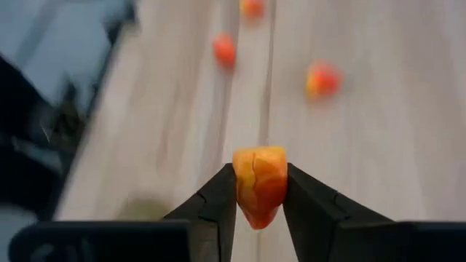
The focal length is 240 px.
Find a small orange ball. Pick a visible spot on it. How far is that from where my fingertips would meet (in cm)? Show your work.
Where the fingertips would meet: at (257, 172), depth ~ 10.9 cm
Small orange ball: at (223, 46), depth ~ 28.0 cm
Forward = object depth - fingertip depth = 28.0 - 10.9 = 17.1 cm
Right of the fingertips ~ -2.3 cm
Down from the fingertips ~ -12.1 cm
Total distance = sqrt(forward**2 + right**2 + down**2) = sqrt(17.1**2 + (-2.3)**2 + (-12.1)**2) = 21.1 cm
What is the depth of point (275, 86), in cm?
27.1
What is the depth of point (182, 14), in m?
0.345
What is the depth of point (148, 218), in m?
0.207
